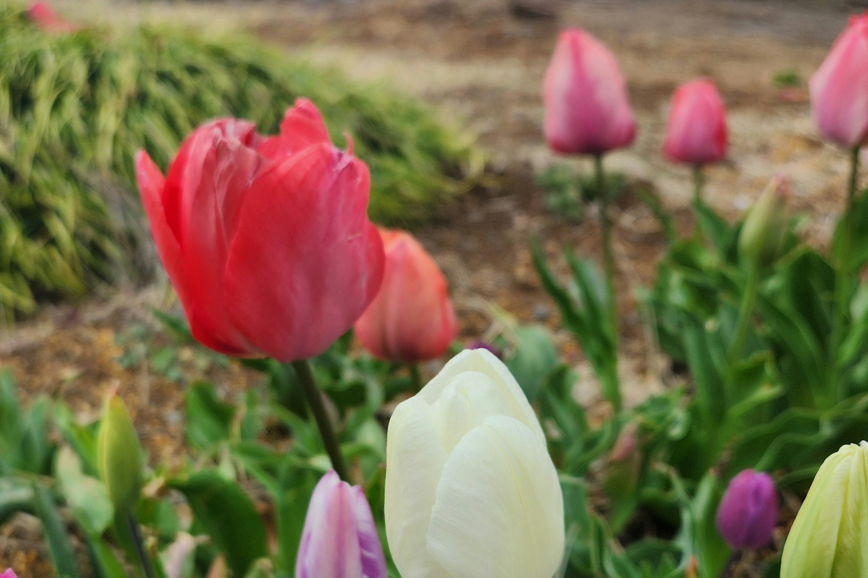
- Between point (310, 197) and the tulip petal at (418, 509), which is further from where the shot was taken?
- Point (310, 197)
- Between the white tulip at (474, 498) and the red tulip at (264, 236), which is further from where the shot was taken?
- The red tulip
- Between point (503, 553) and point (287, 232), which is further from where the shot was taken?
- Point (287, 232)
